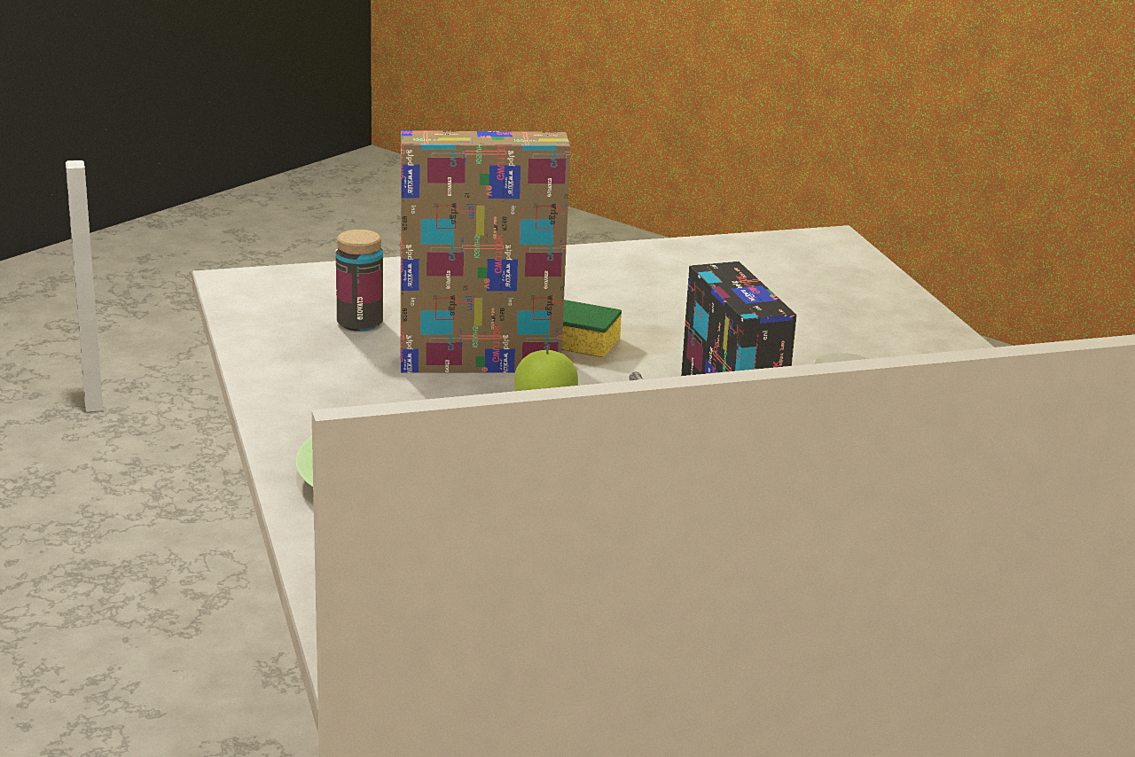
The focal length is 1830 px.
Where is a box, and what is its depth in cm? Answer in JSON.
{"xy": [481, 248], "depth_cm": 222.1}
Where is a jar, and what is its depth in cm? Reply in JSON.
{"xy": [359, 280], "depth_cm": 235.6}
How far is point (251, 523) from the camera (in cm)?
344.3
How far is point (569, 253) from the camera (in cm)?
267.2
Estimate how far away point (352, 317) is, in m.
2.379
